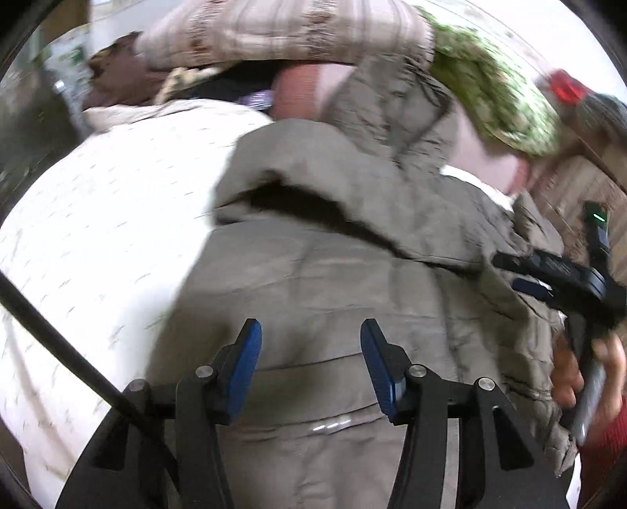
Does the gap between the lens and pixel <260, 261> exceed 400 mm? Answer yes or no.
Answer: No
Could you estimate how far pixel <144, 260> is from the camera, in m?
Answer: Around 0.225 m
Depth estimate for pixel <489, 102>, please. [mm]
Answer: Around 376 mm
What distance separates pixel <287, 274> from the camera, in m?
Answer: Around 0.216 m
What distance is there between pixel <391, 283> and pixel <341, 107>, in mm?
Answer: Around 337 mm
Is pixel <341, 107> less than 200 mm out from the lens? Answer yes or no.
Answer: No
